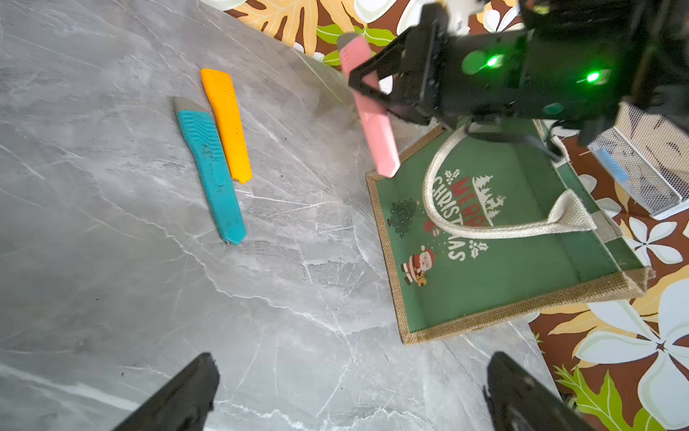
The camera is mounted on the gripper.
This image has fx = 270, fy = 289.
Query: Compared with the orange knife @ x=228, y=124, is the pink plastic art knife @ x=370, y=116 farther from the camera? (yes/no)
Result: no
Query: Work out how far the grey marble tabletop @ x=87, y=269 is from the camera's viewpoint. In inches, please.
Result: around 8 in
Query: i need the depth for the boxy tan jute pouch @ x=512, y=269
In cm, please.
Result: around 28 cm
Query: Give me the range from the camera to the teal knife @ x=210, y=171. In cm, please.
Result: around 28 cm
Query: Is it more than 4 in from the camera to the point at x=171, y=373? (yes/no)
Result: yes
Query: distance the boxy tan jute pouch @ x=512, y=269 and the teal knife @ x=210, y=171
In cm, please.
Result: around 32 cm
